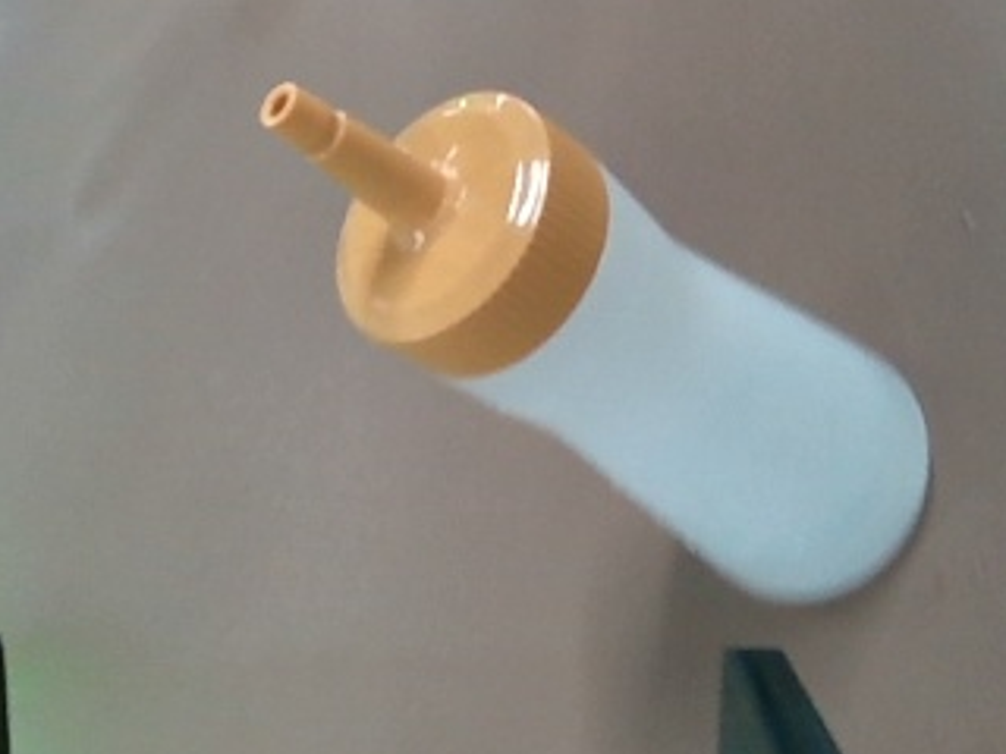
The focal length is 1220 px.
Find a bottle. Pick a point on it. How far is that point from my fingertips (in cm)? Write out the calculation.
Where the fingertips would meet: at (373, 670), depth ≈ 16.4 cm
Bottle: at (498, 262), depth ≈ 20.9 cm
Forward = object depth - fingertip depth = 20.9 - 16.4 = 4.5 cm
Right of the fingertips ≈ 1.8 cm
Down from the fingertips ≈ -5.4 cm
Total distance = √(forward² + right² + down²) = √(4.5² + 1.8² + (-5.4)²) = 7.3 cm
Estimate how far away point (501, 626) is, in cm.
37.3
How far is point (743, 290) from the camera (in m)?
0.272
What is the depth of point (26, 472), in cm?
59.8
